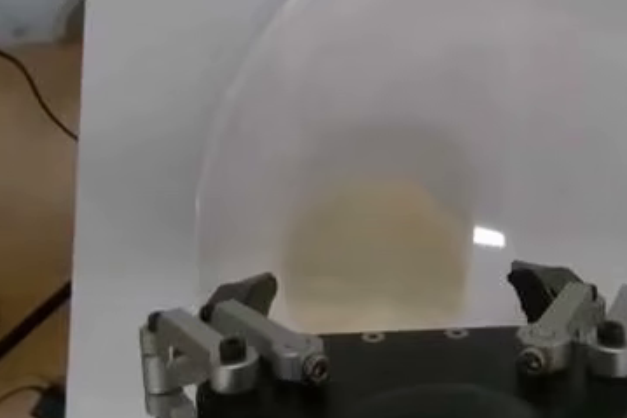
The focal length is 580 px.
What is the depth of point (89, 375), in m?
0.260
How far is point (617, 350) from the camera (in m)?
0.147
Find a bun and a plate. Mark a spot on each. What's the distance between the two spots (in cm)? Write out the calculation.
Bun: pixel (378, 235), depth ~ 26.1 cm
Plate: pixel (587, 77), depth ~ 26.1 cm
Gap in the image plane ~ 11.9 cm
Depth gap = 26.1 - 26.1 = 0.0 cm
Distance = sqrt(gap in the image plane**2 + depth gap**2) = sqrt(11.9**2 + 0.0**2) = 11.9 cm
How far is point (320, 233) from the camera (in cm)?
25.8
